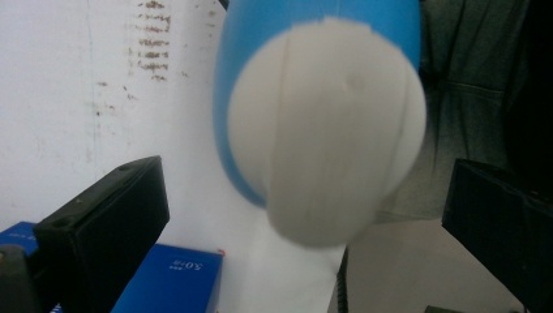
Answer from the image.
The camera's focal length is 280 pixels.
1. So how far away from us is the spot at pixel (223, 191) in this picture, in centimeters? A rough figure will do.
32 cm
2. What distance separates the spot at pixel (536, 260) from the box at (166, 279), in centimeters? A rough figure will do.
30 cm
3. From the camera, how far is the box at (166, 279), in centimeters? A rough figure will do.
29 cm
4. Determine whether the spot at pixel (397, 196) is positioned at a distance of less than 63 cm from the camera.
Yep
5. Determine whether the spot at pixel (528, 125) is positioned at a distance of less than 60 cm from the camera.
Yep
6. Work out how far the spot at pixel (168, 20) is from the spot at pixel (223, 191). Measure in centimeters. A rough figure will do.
18 cm
